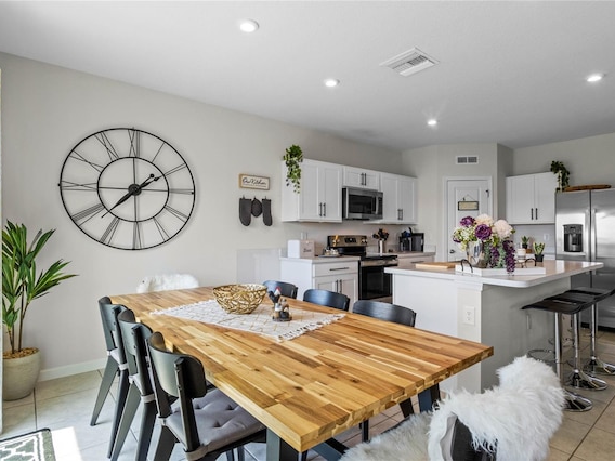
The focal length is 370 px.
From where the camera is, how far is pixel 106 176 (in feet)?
11.1

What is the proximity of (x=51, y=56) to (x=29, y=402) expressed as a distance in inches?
105

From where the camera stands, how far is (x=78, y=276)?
3.23m

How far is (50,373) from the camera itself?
122 inches

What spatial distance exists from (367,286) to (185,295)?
2.70 metres

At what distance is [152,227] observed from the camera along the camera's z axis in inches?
143

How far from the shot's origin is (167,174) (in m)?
3.73

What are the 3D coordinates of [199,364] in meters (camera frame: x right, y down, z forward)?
(-0.34, 0.42, 1.16)

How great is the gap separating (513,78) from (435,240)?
300cm

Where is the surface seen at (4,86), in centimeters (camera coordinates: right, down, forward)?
(-239, -114, 297)

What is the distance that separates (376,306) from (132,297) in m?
1.73

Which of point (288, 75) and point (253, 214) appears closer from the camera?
point (288, 75)

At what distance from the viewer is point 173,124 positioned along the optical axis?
379 cm

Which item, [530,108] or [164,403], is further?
[530,108]

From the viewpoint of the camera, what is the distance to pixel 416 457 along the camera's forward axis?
3.72ft

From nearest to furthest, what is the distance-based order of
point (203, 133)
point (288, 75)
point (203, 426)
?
point (203, 426)
point (288, 75)
point (203, 133)

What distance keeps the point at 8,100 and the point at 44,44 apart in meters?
0.56

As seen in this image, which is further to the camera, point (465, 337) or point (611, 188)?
point (611, 188)

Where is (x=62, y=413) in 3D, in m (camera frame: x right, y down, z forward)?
(-1.66, 1.24, 2.52)

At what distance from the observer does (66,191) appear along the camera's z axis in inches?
126

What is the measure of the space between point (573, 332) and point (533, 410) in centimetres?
263

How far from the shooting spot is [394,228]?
6.07m

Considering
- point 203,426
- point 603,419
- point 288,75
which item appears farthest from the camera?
point 288,75
